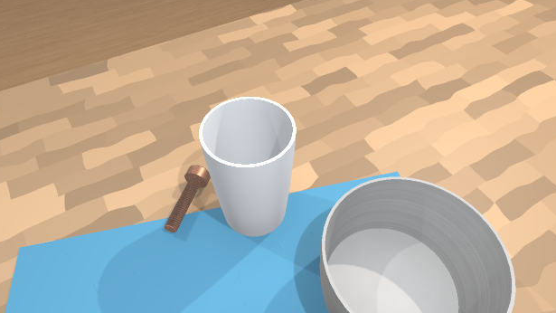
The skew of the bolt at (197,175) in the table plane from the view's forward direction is 16 deg.
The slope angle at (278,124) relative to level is 89 deg.
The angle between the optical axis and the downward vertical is 39 deg.
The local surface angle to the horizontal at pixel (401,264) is 0 deg.
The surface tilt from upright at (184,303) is 90 deg.
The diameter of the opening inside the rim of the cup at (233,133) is 2.5 in.
